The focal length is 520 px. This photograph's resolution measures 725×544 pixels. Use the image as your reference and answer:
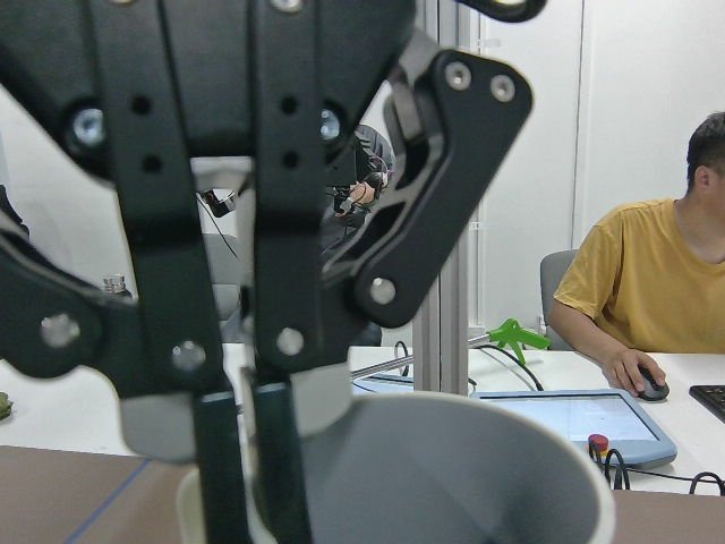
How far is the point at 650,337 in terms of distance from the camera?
130.6 centimetres

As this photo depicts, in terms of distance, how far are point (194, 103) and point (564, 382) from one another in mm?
1155

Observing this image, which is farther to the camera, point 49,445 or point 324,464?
point 49,445

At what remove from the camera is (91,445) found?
0.950m

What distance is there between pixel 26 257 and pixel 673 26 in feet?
8.709

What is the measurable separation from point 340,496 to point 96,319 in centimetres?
9.5

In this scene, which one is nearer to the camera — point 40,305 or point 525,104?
point 40,305

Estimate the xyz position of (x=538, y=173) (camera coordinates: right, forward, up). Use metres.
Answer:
(0.790, 2.368, 0.435)

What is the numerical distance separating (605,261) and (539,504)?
1.317 metres

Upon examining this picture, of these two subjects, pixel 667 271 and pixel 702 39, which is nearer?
pixel 667 271

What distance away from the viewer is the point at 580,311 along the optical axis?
1338 millimetres

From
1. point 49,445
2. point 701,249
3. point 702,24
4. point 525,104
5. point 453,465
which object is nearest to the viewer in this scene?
point 525,104

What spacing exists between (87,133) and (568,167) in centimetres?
249.1

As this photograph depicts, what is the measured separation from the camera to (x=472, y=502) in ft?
0.498

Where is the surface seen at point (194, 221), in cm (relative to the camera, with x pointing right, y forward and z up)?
(-3.0, 9.3, 0.9)

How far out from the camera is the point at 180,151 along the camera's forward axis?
0.295 ft

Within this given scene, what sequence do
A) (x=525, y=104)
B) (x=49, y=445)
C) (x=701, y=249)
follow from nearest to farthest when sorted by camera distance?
1. (x=525, y=104)
2. (x=49, y=445)
3. (x=701, y=249)

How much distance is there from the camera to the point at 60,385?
1220 millimetres

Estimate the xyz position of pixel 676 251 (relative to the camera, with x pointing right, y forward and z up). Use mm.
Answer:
(754, 1261, 46)

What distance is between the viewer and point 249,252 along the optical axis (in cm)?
10.1

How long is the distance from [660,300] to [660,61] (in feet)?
4.627

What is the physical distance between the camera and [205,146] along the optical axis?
93 mm

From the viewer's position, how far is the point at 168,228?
9.1 centimetres
